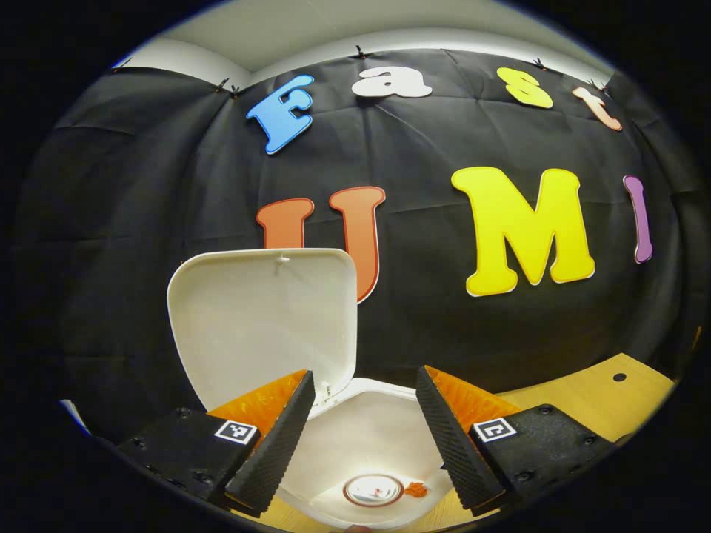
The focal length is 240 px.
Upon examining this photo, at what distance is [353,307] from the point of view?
26.6 centimetres

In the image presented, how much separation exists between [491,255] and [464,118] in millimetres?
383

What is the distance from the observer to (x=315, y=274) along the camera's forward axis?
0.21 m

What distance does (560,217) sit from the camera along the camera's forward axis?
347 millimetres

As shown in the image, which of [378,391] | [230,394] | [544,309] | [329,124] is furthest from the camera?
[329,124]

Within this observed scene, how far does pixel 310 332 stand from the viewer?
218 mm

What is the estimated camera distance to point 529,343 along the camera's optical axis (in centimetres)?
37.7

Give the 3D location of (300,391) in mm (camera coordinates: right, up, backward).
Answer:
(-31, -77, -111)

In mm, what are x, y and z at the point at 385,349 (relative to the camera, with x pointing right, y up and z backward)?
(60, -194, -456)

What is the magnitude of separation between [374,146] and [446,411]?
56.2 centimetres

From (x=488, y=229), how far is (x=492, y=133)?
0.917ft

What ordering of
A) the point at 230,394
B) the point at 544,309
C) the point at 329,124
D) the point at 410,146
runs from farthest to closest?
the point at 329,124, the point at 410,146, the point at 544,309, the point at 230,394

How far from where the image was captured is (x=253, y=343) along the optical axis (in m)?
0.17

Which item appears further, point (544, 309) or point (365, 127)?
point (365, 127)

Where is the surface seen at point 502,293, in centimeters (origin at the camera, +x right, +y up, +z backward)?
(28.2, -5.8, -39.0)

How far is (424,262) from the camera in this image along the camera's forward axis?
436 millimetres

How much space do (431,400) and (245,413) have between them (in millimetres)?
93

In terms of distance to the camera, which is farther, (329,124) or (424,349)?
(329,124)

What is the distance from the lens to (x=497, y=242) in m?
0.39

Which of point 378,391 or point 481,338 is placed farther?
point 481,338

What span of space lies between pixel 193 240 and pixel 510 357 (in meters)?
0.83

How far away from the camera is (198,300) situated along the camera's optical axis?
0.414ft

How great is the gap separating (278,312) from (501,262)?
15.72 inches
